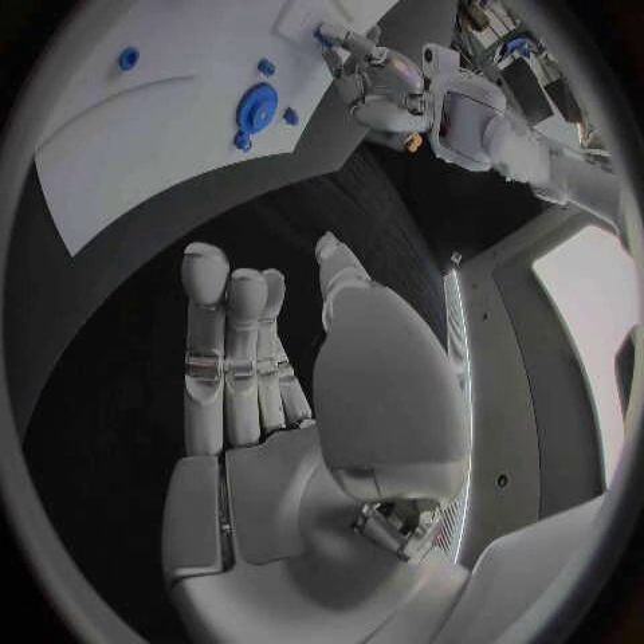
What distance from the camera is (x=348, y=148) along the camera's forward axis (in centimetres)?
53.1

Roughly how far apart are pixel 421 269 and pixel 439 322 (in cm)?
54.4

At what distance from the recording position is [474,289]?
5.882 ft

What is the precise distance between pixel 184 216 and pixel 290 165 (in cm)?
26.7

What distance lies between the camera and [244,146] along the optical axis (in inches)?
7.23

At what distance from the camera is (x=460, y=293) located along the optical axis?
6.423ft

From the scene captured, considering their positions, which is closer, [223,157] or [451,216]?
[223,157]

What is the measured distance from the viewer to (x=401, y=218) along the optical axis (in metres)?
1.94

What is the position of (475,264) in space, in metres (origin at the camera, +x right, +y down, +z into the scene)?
(2.341, -0.671, 2.009)

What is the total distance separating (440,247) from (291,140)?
296.5cm

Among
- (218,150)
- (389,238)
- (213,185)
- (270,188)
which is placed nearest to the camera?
(218,150)

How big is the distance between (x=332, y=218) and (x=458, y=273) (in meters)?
2.40

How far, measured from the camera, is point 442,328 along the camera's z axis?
180.7 cm

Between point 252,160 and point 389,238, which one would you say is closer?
point 252,160

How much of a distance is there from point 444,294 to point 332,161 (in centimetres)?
254.8

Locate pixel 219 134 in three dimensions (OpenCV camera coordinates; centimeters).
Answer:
(-11.9, -18.2, 15.5)

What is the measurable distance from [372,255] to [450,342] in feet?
4.05

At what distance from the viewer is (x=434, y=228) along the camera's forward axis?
227.6 cm

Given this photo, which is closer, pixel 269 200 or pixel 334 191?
pixel 269 200

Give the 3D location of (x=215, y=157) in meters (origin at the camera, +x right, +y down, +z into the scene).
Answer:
(-0.135, -0.174, 0.179)

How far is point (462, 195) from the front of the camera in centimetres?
177.0

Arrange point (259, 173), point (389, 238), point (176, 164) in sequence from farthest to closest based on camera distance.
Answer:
point (389, 238), point (259, 173), point (176, 164)

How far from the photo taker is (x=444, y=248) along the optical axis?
2.34m
